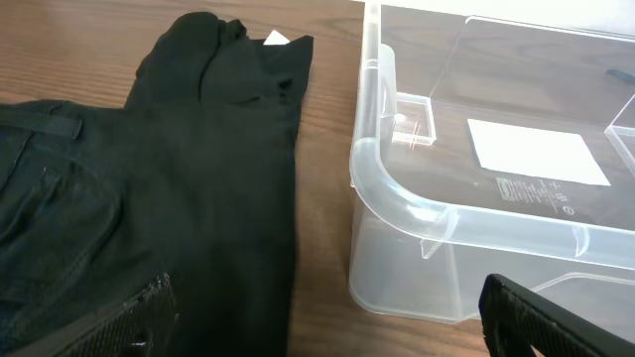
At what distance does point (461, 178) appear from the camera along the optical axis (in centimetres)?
29.3

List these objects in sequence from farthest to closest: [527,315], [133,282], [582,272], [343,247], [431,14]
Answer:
[431,14]
[343,247]
[133,282]
[582,272]
[527,315]

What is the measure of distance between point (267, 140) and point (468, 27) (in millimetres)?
225

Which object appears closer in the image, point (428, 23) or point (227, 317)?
point (227, 317)

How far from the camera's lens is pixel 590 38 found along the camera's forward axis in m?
0.308

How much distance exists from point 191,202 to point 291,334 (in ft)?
0.352

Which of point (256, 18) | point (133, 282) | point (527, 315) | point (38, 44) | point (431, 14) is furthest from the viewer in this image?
point (256, 18)

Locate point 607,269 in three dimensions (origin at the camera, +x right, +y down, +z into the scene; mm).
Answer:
(123, 38, 136)

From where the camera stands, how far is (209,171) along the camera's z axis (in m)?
0.234

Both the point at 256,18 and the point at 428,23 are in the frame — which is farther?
the point at 256,18

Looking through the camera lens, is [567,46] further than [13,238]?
Yes

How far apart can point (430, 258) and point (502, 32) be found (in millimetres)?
268

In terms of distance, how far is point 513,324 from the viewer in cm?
8.0

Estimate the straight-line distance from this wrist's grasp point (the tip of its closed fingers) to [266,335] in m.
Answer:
0.108

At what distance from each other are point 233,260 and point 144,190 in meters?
0.079

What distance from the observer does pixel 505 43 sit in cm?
31.7

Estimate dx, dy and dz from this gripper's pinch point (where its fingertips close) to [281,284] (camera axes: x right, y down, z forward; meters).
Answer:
(-0.023, 0.032, 0.105)

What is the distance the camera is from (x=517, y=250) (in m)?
0.120

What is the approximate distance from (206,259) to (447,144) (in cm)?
24.8

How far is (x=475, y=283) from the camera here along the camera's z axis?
171 millimetres

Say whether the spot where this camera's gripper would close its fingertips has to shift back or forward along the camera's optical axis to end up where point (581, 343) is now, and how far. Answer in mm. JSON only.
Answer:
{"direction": "back", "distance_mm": 37}

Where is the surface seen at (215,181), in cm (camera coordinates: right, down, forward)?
(-7.4, 0.2, 23.0)

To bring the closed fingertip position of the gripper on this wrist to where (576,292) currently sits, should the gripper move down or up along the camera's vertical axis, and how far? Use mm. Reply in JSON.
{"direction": "down", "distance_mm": 25}

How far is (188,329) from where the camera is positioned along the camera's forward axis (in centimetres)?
17.3

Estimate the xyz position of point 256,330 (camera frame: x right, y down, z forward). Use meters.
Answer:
(-0.036, 0.086, 0.182)

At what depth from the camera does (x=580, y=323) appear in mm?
64

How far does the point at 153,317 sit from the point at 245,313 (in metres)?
0.107
